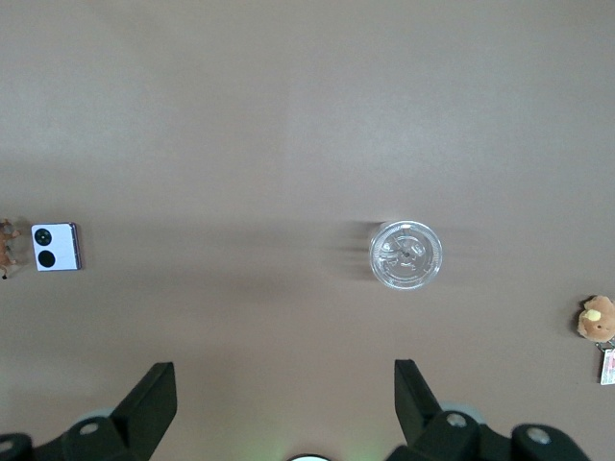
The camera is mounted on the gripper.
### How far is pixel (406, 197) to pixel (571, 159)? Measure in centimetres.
27.6

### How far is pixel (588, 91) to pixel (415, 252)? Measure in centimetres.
40.4

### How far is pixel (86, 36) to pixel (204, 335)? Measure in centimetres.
56.1

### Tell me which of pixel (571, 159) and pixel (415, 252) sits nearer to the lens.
pixel (415, 252)

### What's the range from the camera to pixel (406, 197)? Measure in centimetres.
63.7

